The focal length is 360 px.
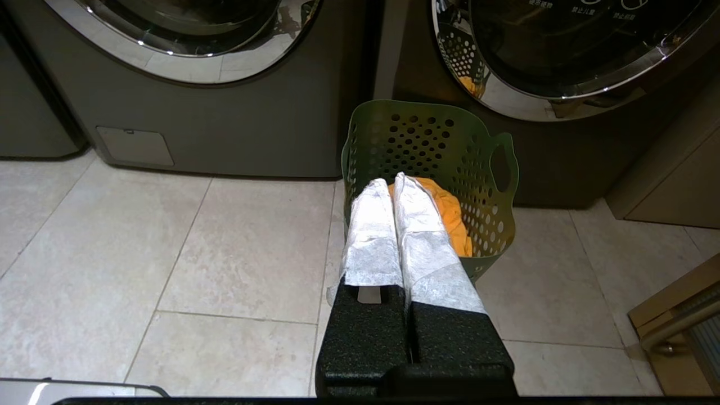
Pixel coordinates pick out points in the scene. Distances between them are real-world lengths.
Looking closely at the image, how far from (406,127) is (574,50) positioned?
0.35 m

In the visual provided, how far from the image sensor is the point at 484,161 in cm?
72.1

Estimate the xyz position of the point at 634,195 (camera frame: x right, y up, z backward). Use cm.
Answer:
(73.6, 1.4, -96.7)

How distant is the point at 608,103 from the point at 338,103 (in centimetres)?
56.8

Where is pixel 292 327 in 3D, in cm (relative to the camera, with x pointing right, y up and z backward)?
(-14.2, -26.1, -75.1)

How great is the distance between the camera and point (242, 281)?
31.82 inches

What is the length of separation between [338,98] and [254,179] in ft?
1.16

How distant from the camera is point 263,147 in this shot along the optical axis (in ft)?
3.02

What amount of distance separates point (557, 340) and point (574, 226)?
358 mm

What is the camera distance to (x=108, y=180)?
3.143 feet

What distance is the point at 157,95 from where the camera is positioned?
80.4 cm

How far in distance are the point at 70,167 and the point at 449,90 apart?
1.00m

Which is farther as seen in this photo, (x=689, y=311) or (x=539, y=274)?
(x=539, y=274)

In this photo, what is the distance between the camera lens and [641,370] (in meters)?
0.76

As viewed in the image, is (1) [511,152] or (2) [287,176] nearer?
(1) [511,152]

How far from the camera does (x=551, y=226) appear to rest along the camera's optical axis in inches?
39.27

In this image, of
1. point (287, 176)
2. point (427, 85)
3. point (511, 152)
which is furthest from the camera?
point (287, 176)

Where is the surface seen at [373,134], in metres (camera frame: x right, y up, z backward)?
(0.028, 0.149, -0.820)

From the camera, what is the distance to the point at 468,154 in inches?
31.15

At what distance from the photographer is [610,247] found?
38.11 inches

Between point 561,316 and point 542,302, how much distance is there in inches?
1.95

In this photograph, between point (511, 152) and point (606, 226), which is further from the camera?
point (606, 226)

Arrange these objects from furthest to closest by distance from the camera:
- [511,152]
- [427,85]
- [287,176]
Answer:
1. [287,176]
2. [427,85]
3. [511,152]
